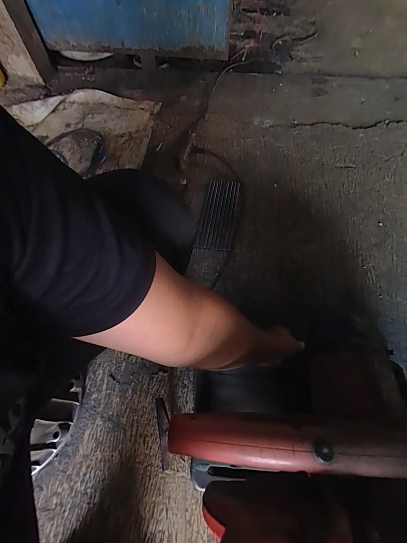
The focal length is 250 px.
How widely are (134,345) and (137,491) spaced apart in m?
0.468

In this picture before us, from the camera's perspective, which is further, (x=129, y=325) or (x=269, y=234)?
(x=269, y=234)

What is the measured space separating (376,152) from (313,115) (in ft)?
0.900

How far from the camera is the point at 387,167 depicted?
0.868m

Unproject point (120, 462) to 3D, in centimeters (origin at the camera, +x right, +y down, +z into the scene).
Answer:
(-17.7, 40.9, 53.4)

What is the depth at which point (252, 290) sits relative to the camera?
723mm

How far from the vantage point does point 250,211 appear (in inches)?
31.48

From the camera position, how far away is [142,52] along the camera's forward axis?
1136mm

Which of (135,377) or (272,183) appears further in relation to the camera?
(272,183)

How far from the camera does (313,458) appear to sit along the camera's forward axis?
0.662ft

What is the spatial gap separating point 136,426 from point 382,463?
502 millimetres

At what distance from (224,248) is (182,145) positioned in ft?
1.437

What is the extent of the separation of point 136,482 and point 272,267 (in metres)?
0.604

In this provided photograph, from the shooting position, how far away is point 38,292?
0.544ft

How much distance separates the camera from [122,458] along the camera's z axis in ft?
1.763

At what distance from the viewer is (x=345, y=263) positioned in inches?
28.58

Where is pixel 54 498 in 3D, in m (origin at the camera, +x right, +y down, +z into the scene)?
(-0.305, 0.463, 0.508)

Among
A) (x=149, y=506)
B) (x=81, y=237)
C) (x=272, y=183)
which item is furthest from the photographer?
(x=272, y=183)

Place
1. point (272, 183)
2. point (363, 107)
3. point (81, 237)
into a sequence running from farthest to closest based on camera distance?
point (363, 107)
point (272, 183)
point (81, 237)

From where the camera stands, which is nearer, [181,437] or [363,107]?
[181,437]

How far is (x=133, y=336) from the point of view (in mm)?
231

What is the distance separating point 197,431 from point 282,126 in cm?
110.0

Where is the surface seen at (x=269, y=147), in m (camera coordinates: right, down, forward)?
(0.250, -0.469, 0.944)
